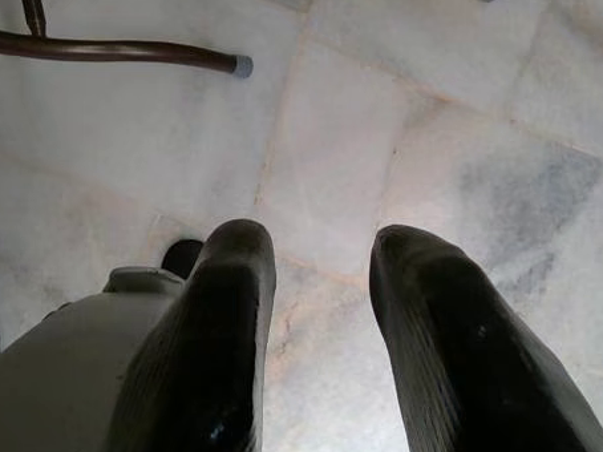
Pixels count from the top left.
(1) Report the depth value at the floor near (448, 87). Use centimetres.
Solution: Approximately 67.2 centimetres
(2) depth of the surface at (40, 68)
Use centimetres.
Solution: Approximately 62.8 centimetres
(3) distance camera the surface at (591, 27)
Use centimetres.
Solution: Approximately 69.1 centimetres
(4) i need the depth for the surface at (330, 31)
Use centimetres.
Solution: Approximately 66.0 centimetres
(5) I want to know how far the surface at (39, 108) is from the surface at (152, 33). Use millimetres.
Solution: Approximately 163 millimetres
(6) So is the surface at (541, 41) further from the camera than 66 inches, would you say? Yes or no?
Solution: No
